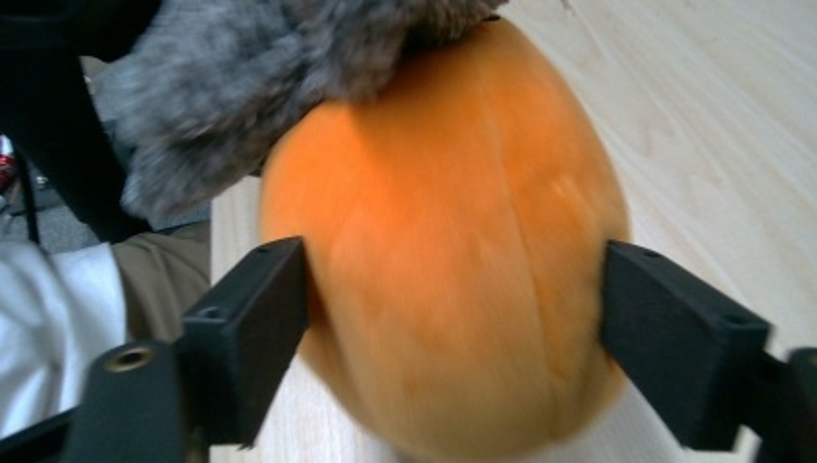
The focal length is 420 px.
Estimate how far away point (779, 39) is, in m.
0.272
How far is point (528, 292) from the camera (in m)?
0.082
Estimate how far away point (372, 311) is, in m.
0.083
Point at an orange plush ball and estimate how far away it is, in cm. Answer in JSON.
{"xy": [440, 186], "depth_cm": 8.4}
